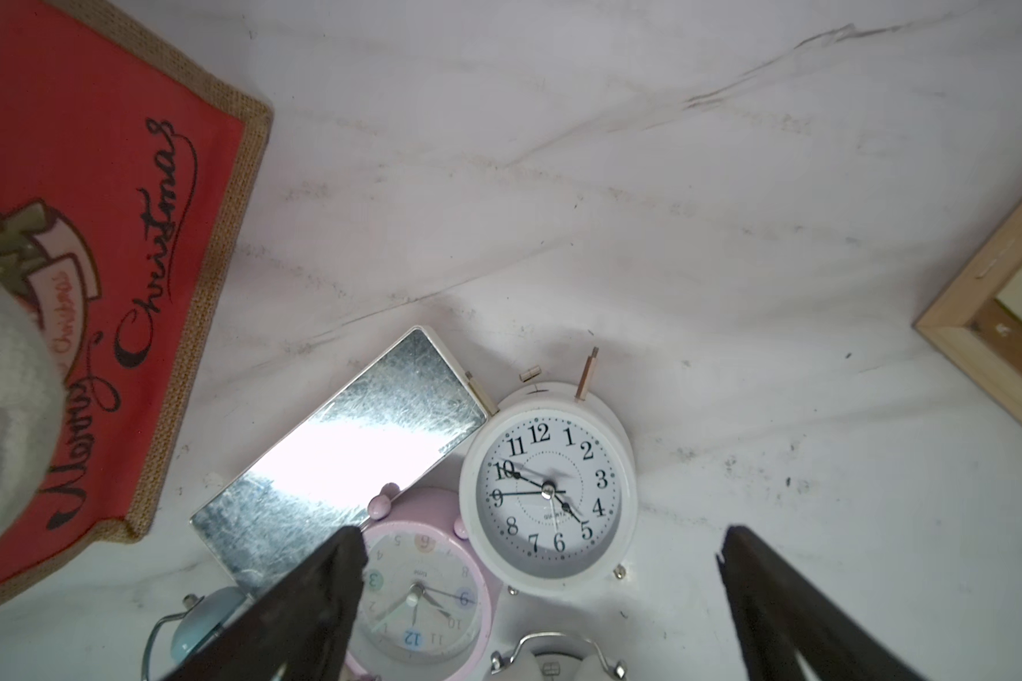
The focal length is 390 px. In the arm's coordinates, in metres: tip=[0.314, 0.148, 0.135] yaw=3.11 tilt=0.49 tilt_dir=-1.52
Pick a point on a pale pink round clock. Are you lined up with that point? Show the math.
Pale pink round clock: at (419, 593)
Going straight down, the gripper lands at: (551, 450)
Error right in the picture ≈ -0.069 m
Error up in the picture ≈ -0.075 m
Picture right, in the arm's axes = (cos(yaw), sin(yaw)) = (cos(3.11), sin(3.11)) = (-1.000, 0.032)
Picture up, in the arm's axes = (-sin(yaw), cos(yaw)) = (-0.032, -1.000)
Move = error right × picture right + error up × picture up = -0.069 × (-1.000, 0.032) + (-0.075) × (-0.032, -1.000) = (0.071, 0.073) m
Goal = tip + move = (0.314, 0.148) + (0.071, 0.073) = (0.385, 0.221) m
Distance to move = √(0.071² + 0.073²) = 0.102 m
Lined up (within 0.02 m)? 0.102 ≥ 0.02, so no
